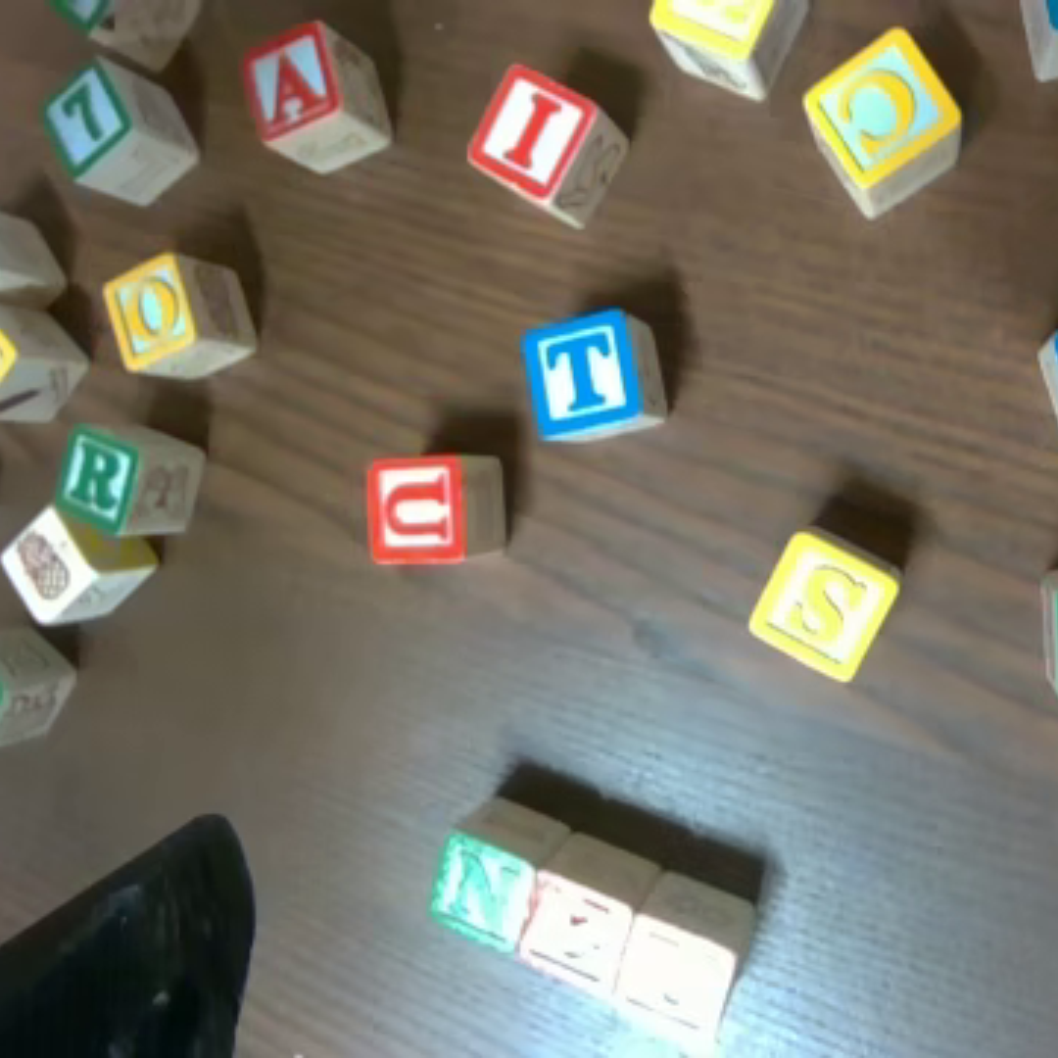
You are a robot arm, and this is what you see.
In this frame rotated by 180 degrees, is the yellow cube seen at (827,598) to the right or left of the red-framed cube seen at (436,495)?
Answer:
Left
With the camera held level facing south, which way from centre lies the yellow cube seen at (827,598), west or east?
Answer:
West
